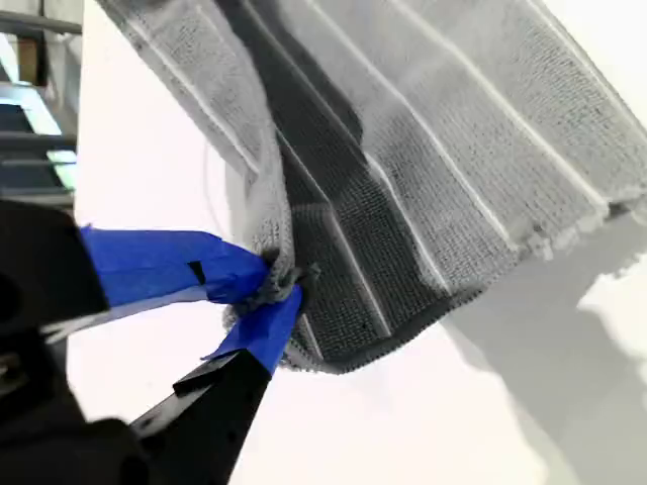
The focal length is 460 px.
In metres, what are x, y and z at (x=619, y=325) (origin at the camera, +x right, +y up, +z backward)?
(0.103, -0.030, -0.162)

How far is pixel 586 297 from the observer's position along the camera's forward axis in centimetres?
16.7

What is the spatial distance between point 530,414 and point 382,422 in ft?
0.26

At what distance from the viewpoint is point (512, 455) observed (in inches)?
7.72

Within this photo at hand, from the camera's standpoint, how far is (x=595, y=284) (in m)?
0.16

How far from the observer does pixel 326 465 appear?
0.907ft

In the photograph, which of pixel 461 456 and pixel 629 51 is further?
pixel 461 456

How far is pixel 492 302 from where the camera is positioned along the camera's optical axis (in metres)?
0.19

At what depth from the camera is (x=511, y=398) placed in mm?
192

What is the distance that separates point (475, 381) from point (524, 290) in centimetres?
4.8

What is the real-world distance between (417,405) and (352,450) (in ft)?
0.20

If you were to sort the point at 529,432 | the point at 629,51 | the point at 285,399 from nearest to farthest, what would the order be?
the point at 629,51, the point at 529,432, the point at 285,399

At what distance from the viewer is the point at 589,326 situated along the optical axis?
16.8 centimetres

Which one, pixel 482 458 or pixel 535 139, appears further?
pixel 482 458

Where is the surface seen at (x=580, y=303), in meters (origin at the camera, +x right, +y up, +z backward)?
(0.093, -0.023, -0.169)

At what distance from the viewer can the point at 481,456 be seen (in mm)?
205

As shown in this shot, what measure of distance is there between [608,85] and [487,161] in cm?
4.3
